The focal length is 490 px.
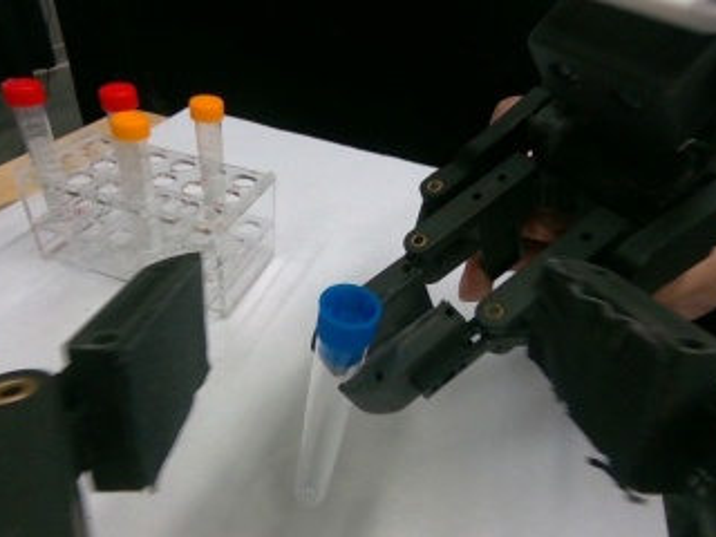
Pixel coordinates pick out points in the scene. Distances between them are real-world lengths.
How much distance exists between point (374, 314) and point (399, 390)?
2.7 cm

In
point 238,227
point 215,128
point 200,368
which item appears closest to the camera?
point 200,368

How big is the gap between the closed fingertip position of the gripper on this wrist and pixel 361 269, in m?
0.27

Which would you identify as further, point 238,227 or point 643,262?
point 238,227

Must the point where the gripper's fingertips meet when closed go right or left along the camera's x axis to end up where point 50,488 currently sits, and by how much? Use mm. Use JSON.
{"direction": "left", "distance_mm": 34}

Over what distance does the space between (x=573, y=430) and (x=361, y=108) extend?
2.933ft

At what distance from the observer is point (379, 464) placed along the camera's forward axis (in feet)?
0.84

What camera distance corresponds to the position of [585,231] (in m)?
0.14

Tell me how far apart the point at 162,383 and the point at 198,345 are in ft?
0.05

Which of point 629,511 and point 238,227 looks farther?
point 238,227

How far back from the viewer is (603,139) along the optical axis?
153mm

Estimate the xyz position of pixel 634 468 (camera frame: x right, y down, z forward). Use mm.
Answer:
(40, 29, 72)

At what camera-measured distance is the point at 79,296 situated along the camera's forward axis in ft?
1.05

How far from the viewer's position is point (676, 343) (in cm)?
6.8

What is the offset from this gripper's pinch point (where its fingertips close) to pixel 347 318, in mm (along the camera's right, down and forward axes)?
(-5, 7, 24)

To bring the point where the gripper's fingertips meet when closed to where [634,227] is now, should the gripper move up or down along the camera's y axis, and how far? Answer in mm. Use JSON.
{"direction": "up", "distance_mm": 19}

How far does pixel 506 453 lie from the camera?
0.27 m

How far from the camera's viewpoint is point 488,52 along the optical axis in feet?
2.83

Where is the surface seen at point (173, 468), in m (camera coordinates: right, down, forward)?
(-0.093, 0.101, 0.237)

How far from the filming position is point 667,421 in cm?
6.9

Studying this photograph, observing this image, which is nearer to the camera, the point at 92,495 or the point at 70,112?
the point at 92,495

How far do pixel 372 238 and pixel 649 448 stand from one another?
351 millimetres

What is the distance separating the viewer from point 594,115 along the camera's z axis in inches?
5.92

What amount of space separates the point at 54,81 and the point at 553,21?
8.620ft

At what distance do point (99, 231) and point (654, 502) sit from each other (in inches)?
14.46

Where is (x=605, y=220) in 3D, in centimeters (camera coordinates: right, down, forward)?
(6.9, -1.3, 14.0)

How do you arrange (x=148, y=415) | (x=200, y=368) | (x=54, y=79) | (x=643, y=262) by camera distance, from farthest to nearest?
(x=54, y=79), (x=643, y=262), (x=200, y=368), (x=148, y=415)
